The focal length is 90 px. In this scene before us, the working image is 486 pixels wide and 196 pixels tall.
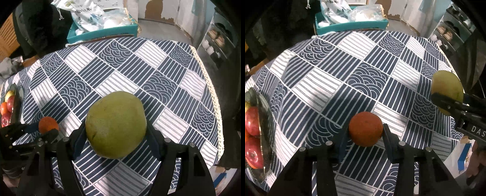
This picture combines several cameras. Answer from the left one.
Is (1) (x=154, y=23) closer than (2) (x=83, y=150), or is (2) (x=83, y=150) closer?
(2) (x=83, y=150)

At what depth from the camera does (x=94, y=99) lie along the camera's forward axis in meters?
0.20

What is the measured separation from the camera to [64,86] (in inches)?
8.57

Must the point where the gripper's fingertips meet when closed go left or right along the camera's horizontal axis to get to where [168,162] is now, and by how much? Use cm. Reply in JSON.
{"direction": "right", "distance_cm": 3.6}

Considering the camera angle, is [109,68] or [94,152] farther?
[109,68]

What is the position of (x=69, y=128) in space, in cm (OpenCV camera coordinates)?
(-10.4, 6.8, 17.8)

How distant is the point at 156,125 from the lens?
0.557 ft

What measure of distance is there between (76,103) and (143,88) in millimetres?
156

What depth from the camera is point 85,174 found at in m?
0.12

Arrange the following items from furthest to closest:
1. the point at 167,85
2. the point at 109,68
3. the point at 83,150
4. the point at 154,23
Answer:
the point at 154,23 > the point at 109,68 > the point at 167,85 > the point at 83,150

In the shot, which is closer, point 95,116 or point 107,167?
point 95,116

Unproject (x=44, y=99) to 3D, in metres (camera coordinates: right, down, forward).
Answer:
(-0.201, 0.006, 0.200)

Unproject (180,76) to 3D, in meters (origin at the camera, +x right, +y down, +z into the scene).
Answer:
(0.168, -0.055, 0.202)

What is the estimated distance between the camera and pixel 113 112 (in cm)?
8.0

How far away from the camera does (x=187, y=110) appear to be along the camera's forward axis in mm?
168

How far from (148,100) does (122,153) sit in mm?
135

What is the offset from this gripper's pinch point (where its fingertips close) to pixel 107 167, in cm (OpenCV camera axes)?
(-1.7, 9.2, 0.7)

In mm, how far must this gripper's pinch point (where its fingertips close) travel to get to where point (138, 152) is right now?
80

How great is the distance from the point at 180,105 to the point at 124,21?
43.6cm

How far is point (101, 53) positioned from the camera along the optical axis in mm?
238

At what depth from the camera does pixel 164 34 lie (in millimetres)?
897

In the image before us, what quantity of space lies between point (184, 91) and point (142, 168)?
19.6 centimetres

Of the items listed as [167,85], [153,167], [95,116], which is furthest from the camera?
[167,85]

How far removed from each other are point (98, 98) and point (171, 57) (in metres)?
0.24

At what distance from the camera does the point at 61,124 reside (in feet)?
0.59

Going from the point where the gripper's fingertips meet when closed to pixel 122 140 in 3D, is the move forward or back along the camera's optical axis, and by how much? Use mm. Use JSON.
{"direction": "back", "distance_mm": 53}

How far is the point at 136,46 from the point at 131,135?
24.3 cm
